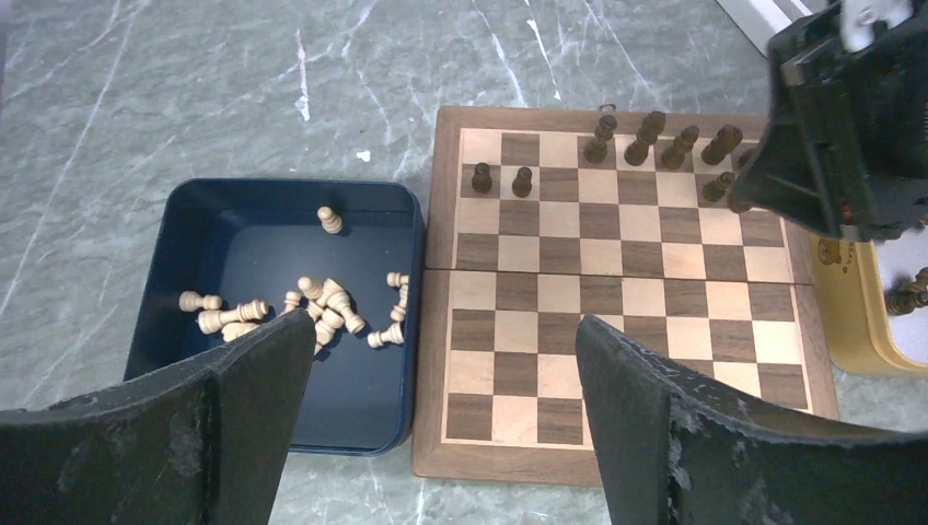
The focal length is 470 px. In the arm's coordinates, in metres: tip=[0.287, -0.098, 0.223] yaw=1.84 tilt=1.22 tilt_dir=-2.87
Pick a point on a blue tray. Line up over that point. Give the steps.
Blue tray: pixel (243, 240)
Going straight down, the gripper lands at: (456, 380)
Offset right in the image ≈ -0.178 m
Offset up in the image ≈ 0.113 m
Image right, in the arm's axes = (cos(yaw), sin(yaw)) = (cos(1.84), sin(1.84)) = (-0.266, 0.964)
Image up, in the arm's axes = (-sin(yaw), cos(yaw)) = (-0.964, -0.266)
Move = offset right × image right + offset up × image up = -0.178 × (-0.266, 0.964) + 0.113 × (-0.964, -0.266) = (-0.062, -0.202) m
Goal = tip + move = (0.287, -0.098) + (-0.062, -0.202) = (0.225, -0.300) m
Distance to move = √((-0.062)² + (-0.202)²) = 0.211 m
Already lined up (within 0.02 m)? 0.211 ≥ 0.02, so no
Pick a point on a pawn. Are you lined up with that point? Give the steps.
Pawn: pixel (329, 219)
Going straight down, the gripper lands at: (456, 380)
Offset right in the image ≈ -0.101 m
Offset up in the image ≈ 0.122 m
Image right, in the arm's axes = (cos(yaw), sin(yaw)) = (cos(1.84), sin(1.84)) = (-0.266, 0.964)
Image up, in the arm's axes = (-sin(yaw), cos(yaw)) = (-0.964, -0.266)
Move = offset right × image right + offset up × image up = -0.101 × (-0.266, 0.964) + 0.122 × (-0.964, -0.266) = (-0.091, -0.130) m
Goal = tip + move = (0.287, -0.098) + (-0.091, -0.130) = (0.196, -0.228) m
Distance to move = √((-0.091)² + (-0.130)²) = 0.159 m
Lined up (within 0.02 m)? 0.159 ≥ 0.02, so no
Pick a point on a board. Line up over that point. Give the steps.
Board: pixel (613, 246)
Going straight down, the gripper lands at: (456, 380)
Offset right in the image ≈ 0.116 m
Offset up in the image ≈ 0.099 m
Image right, in the arm's axes = (cos(yaw), sin(yaw)) = (cos(1.84), sin(1.84)) = (-0.266, 0.964)
Image up, in the arm's axes = (-sin(yaw), cos(yaw)) = (-0.964, -0.266)
Move = offset right × image right + offset up × image up = 0.116 × (-0.266, 0.964) + 0.099 × (-0.964, -0.266) = (-0.126, 0.085) m
Goal = tip + move = (0.287, -0.098) + (-0.126, 0.085) = (0.161, -0.013) m
Distance to move = √((-0.126)² + 0.085²) = 0.152 m
Already lined up (within 0.02 m)? 0.152 ≥ 0.02, so no
